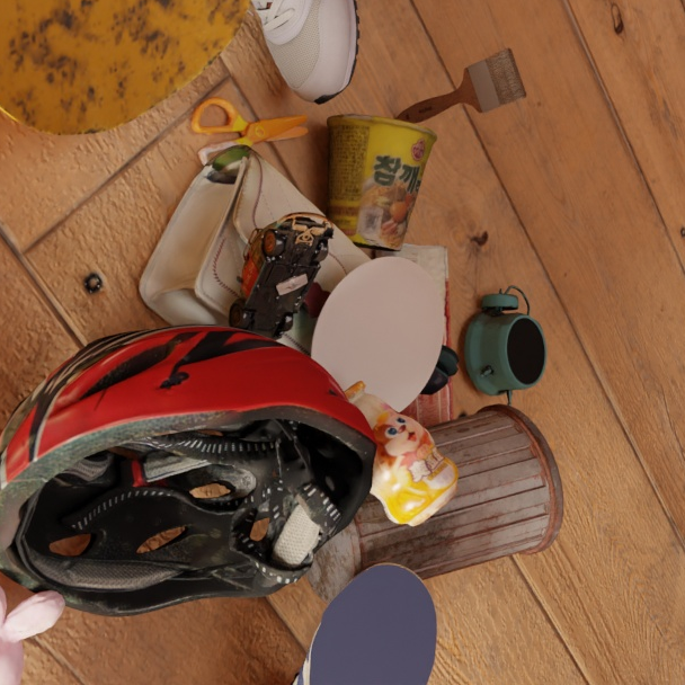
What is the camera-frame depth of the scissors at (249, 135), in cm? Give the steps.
Edge pixels: (199, 158), (306, 117)
Actual size across the view ~ 9.6 cm
Size in the image = sqrt((306 - 199)**2 + (158 - 117)**2) = 115 px
Focal length ~ 1030 px
Distance from the camera = focal length * actual size / size in the image = 1030 * 9.6 / 115 = 86.0 cm
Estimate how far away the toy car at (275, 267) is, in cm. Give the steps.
Edge pixels: (299, 212), (263, 335)
Actual size across the view ~ 9.0 cm
Size in the image = sqrt((299 - 263)**2 + (335 - 212)**2) = 128 px
Distance from the camera = focal length * actual size / size in the image = 1030 * 9.0 / 128 = 72.4 cm
